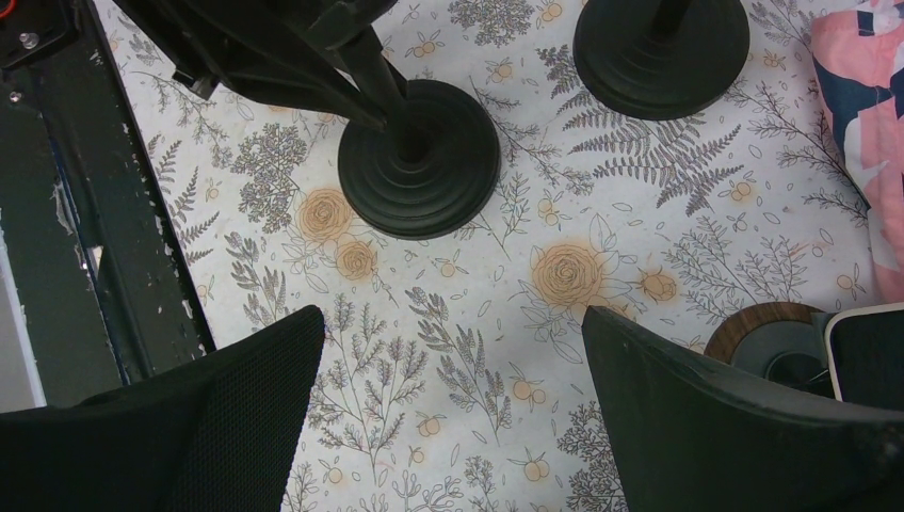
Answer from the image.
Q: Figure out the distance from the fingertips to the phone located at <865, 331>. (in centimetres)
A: It's 18.1 centimetres.
